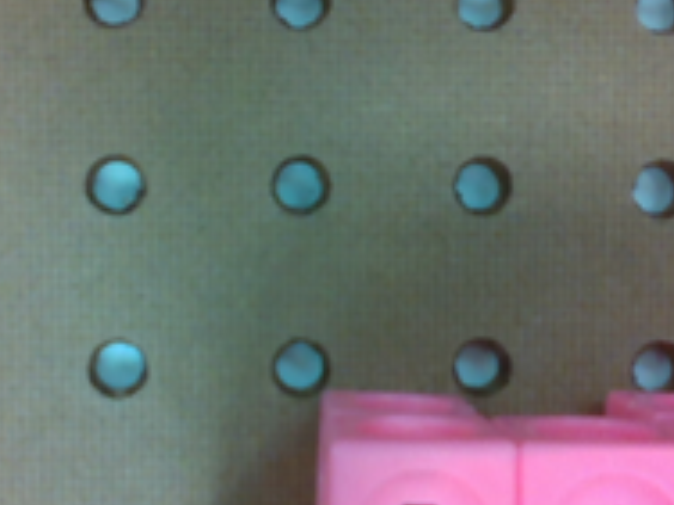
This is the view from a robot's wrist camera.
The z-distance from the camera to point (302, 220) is 0.145 m.
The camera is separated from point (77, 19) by 0.143 m.
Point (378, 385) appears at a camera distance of 0.145 m.
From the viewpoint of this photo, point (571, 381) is 0.147 m away.
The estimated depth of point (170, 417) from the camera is 0.143 m.
